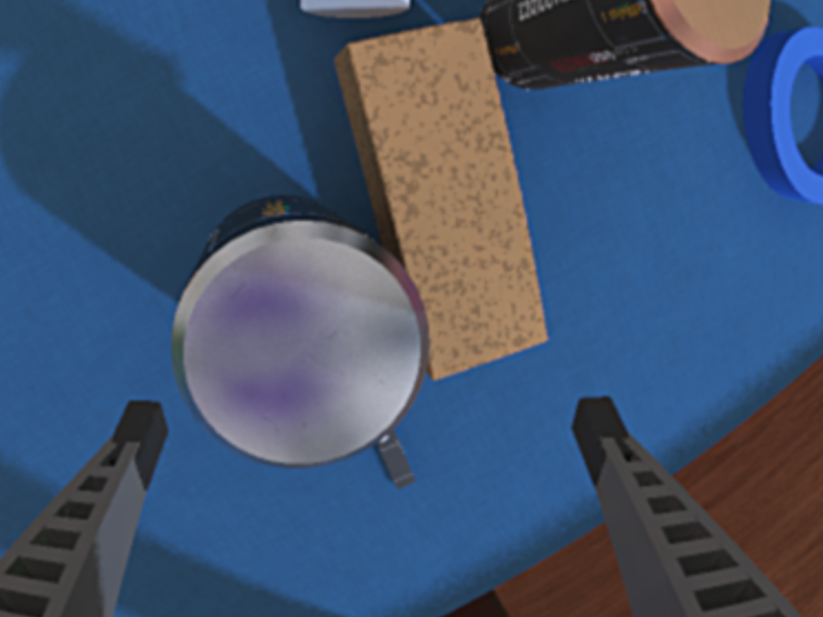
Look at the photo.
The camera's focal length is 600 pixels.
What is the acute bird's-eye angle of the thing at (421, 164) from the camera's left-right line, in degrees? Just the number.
76
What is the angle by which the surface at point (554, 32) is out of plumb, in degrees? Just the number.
0
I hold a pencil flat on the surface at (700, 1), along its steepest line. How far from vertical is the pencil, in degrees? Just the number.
90
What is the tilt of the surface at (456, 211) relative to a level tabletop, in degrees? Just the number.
0
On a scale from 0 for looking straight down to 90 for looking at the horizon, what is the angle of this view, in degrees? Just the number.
21
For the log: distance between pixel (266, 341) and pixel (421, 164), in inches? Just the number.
4
